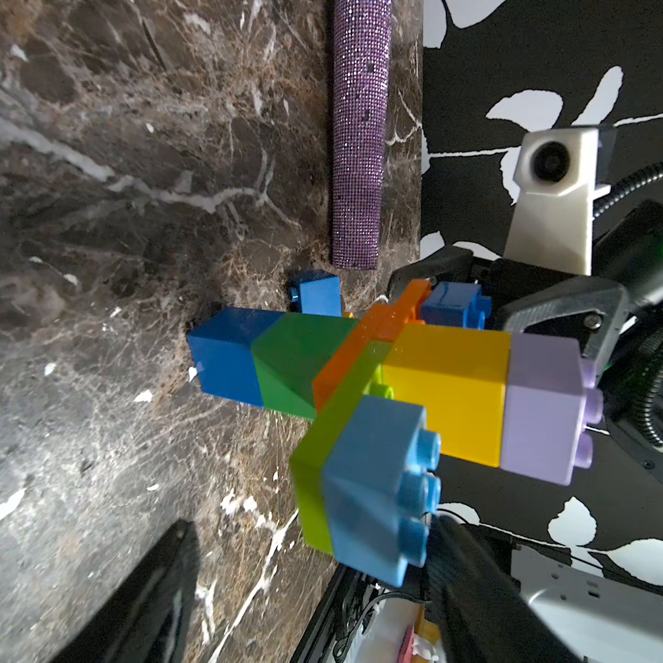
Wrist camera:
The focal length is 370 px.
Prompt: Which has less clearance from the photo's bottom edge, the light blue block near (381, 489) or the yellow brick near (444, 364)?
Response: the light blue block

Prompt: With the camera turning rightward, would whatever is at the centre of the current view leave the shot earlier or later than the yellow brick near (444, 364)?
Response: earlier

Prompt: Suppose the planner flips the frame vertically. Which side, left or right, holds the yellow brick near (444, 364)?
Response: right

